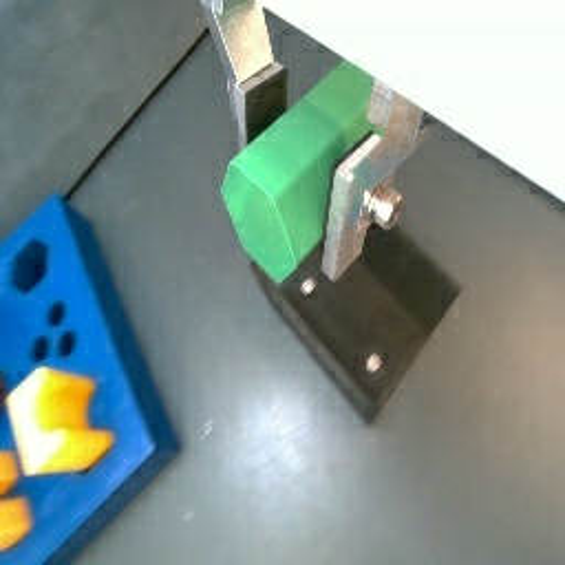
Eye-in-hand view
### Quick one: depth of the spot at column 69, row 502?
roughly 26.8 centimetres

### Quick one: depth of the spot at column 18, row 532?
roughly 26.3 centimetres

### Quick one: depth of the spot at column 429, row 307?
roughly 28.2 centimetres

### Quick one: depth of the spot at column 261, row 411?
roughly 30.6 centimetres

